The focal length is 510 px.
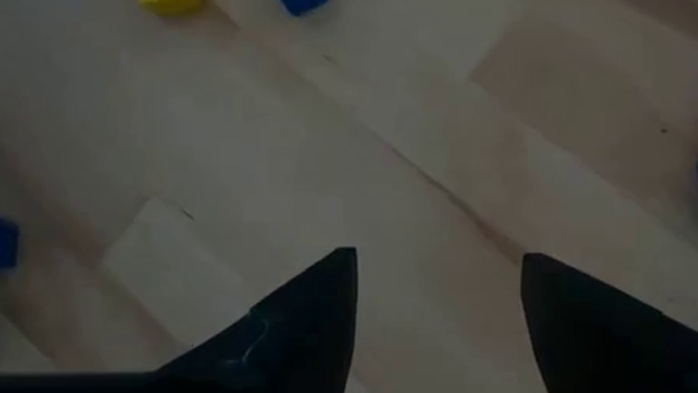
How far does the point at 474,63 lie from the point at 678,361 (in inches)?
7.46

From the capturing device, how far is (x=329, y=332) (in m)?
0.08

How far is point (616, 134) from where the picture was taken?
0.21m

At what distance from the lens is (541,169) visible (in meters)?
0.22

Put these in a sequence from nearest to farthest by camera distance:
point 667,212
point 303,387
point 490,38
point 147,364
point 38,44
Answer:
1. point 303,387
2. point 667,212
3. point 490,38
4. point 147,364
5. point 38,44

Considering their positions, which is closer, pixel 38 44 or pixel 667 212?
pixel 667 212

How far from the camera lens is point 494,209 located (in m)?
0.22

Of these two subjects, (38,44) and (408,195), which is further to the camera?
(38,44)

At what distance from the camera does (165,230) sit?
0.830 feet

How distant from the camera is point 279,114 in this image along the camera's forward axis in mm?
245

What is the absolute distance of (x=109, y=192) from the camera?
26.1 centimetres

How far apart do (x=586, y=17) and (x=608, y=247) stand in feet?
0.34

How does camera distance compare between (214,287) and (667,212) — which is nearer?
(667,212)

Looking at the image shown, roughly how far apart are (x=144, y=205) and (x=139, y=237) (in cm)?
1.6

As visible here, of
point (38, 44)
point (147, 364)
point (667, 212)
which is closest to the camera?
point (667, 212)

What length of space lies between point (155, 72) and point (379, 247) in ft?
0.47

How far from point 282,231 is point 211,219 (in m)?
0.04

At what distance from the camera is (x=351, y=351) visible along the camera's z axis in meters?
0.10

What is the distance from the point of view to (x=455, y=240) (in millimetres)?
223

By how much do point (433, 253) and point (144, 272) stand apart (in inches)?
5.49

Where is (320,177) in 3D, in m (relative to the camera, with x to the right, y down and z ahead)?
(-0.013, -0.009, 0.239)

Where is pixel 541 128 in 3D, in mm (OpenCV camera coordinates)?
(87, -30, 219)

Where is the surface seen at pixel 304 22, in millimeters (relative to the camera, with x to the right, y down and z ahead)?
(-21, -85, 247)
